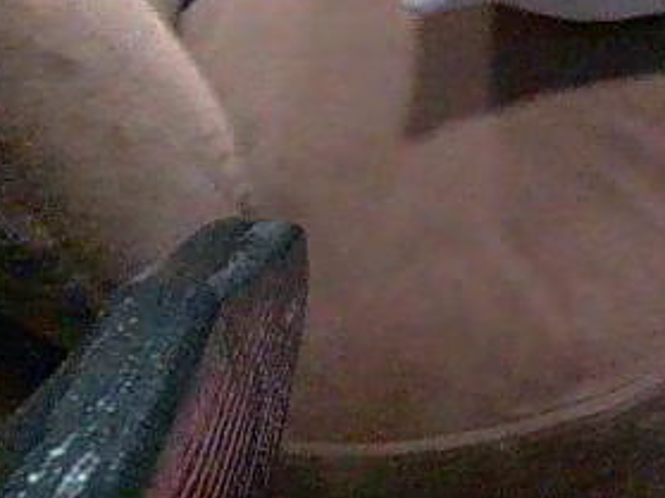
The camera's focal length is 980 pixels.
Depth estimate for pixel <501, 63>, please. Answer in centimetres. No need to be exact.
51 centimetres
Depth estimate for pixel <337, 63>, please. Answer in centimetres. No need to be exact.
57 centimetres
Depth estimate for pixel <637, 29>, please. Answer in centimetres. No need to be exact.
49 centimetres
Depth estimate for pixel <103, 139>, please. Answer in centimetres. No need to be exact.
42 centimetres
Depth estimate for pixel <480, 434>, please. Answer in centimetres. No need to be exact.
44 centimetres
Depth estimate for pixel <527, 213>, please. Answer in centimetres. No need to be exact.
46 centimetres
